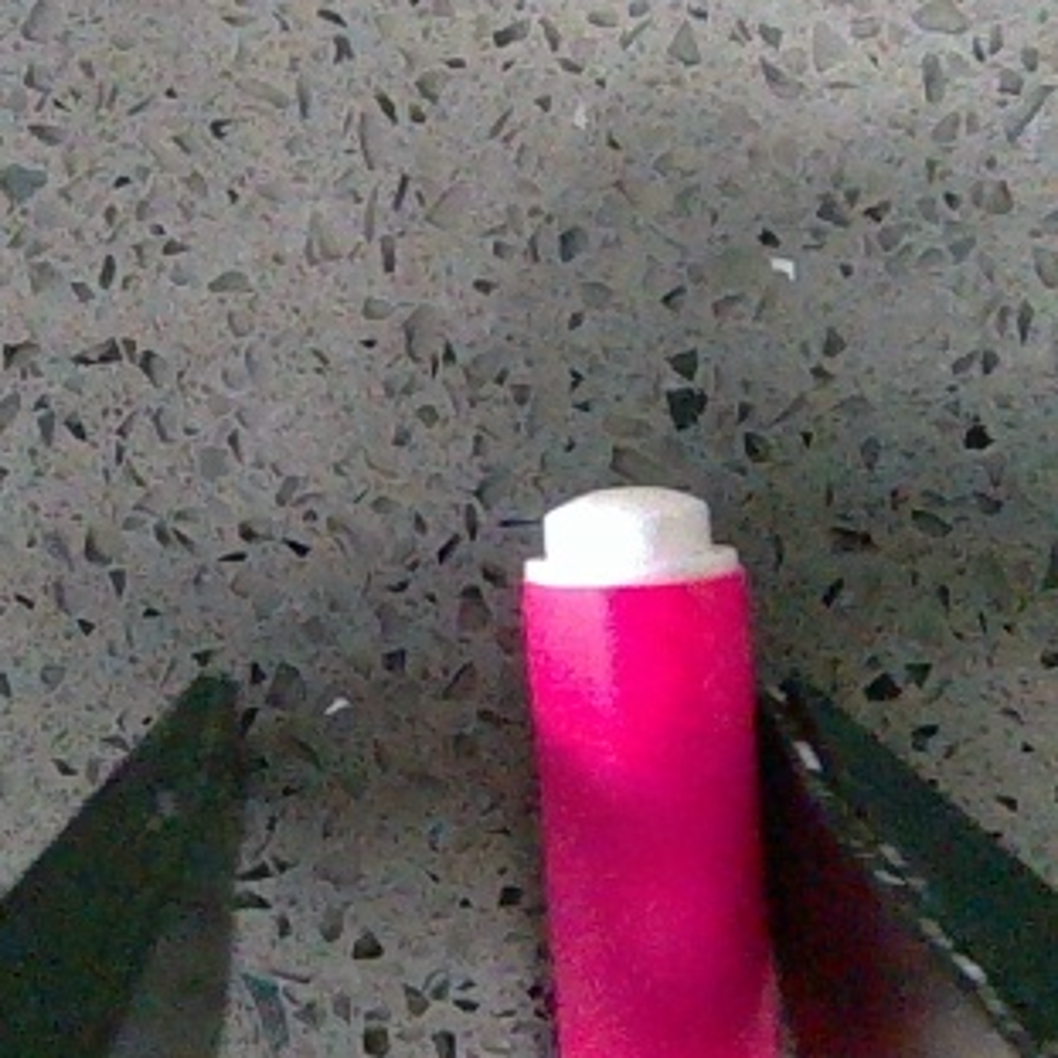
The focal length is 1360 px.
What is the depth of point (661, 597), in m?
0.089
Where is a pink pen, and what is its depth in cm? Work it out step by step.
Location: (637, 603)
Edges: (546, 867), (759, 851)
Size in pixels = √((759 − 546)² + (867 − 851)²) = 214 px
Actual size ≈ 1.4 cm
Depth = focal length × actual size ÷ size in pixels = 1360 × 1.4 ÷ 214 = 8.9 cm
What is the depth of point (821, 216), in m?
0.101
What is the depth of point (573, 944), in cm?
9.2
